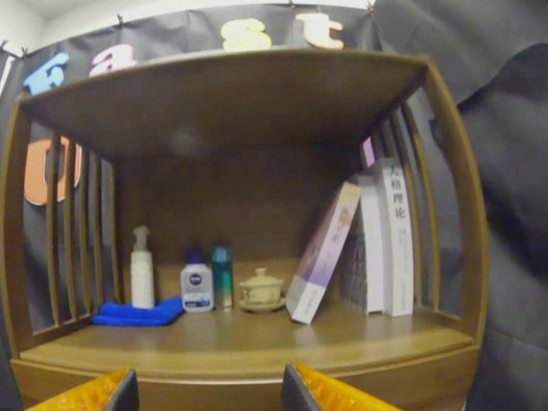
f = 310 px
> Let me know the depth of pixel 425,141.
Depth: 97.3 centimeters.
> distance pixel 274,124 and pixel 41,165
My estimate is 86.8 centimeters.
> how about pixel 295,246, is it farther than 90 centimeters from the camera
Write 1 for yes and 0 for no.
0
> Which is nearest the camera out of pixel 159,365 and pixel 274,124?
Pixel 159,365, I think.
> 100 centimeters: is pixel 175,306 farther than that from the camera? Write 1 for yes and 0 for no.
0
